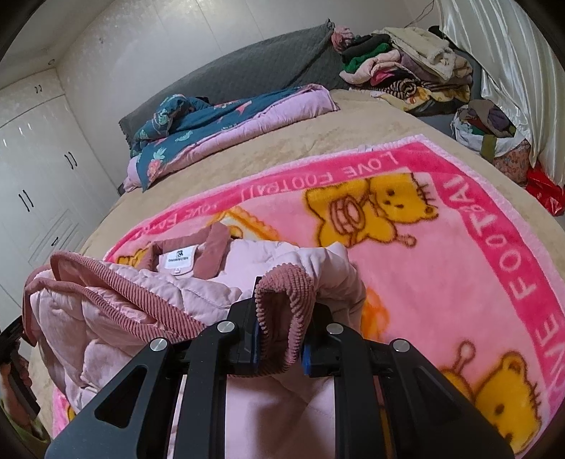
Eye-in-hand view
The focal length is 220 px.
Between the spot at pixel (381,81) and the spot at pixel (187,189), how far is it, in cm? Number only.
125.7

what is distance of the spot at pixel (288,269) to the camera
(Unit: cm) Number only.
8.0

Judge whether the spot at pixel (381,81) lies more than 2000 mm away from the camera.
nope

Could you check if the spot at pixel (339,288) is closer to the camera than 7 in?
yep

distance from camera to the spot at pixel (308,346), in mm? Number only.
70

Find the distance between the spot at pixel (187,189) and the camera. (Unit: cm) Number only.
80.2

